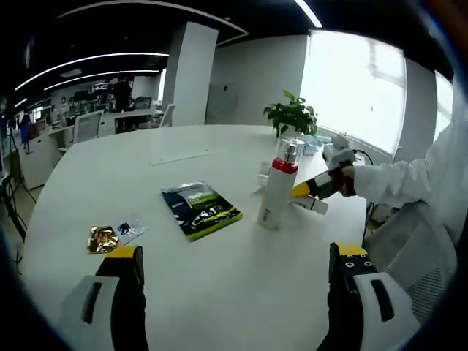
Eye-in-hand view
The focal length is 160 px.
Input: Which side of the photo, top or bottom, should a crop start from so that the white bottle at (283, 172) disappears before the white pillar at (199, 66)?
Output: bottom
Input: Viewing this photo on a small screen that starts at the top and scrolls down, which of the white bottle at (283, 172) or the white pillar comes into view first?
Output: the white pillar
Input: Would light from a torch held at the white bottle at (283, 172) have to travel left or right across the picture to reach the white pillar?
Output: left
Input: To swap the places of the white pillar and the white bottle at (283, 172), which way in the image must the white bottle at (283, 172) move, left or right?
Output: left
